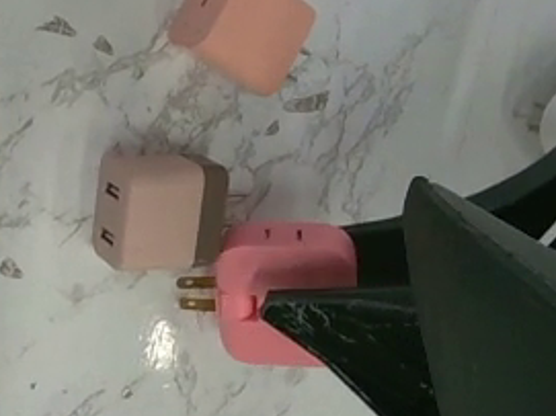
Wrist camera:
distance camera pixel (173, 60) 31.3 cm.
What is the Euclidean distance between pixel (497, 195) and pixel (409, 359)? 7.2 cm.
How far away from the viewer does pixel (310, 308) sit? 30.5 cm.
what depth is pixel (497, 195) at 32.0 cm.
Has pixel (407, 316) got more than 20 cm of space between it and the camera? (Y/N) Y.
